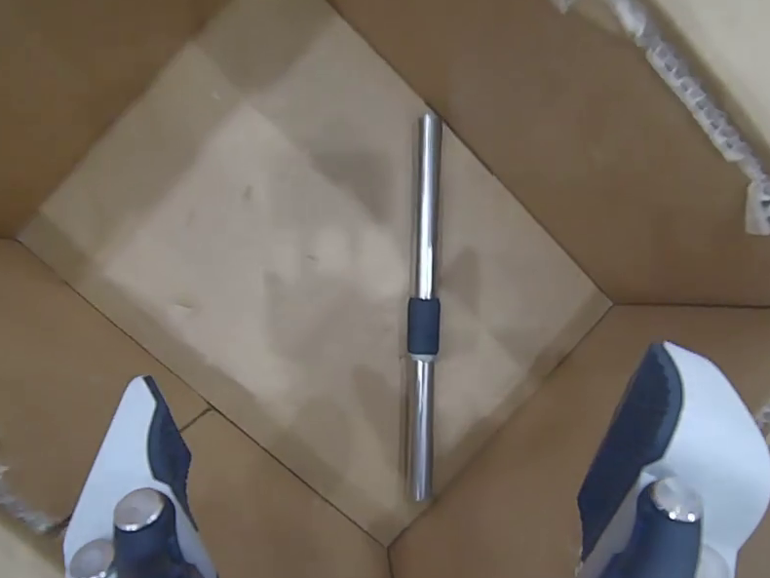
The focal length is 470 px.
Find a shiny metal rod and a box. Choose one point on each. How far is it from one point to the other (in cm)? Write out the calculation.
Shiny metal rod: at (424, 307), depth ≈ 26.7 cm
Box: at (731, 71), depth ≈ 12.9 cm
Offset in the image plane ≈ 10.7 cm
Depth offset = 26.7 - 12.9 = 13.8 cm
Total distance = √(offset in the image plane² + depth offset²) = √(10.7² + 13.8²) = 17.5 cm
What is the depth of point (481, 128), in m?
0.240
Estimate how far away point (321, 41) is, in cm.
26.0
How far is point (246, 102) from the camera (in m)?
0.260
